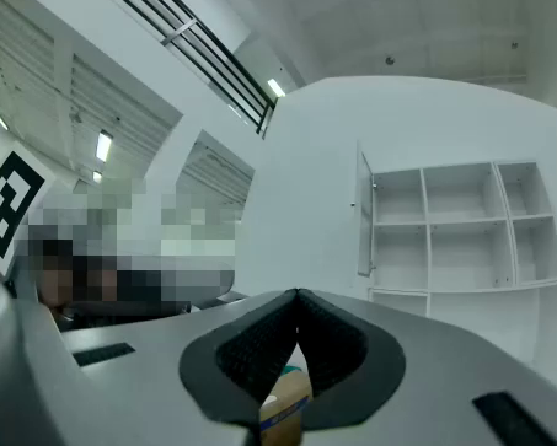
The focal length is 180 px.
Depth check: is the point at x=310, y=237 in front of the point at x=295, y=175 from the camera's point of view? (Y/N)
Y.
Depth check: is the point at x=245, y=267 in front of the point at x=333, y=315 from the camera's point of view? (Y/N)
N.
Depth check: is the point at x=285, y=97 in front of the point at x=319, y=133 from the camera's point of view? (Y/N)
N.
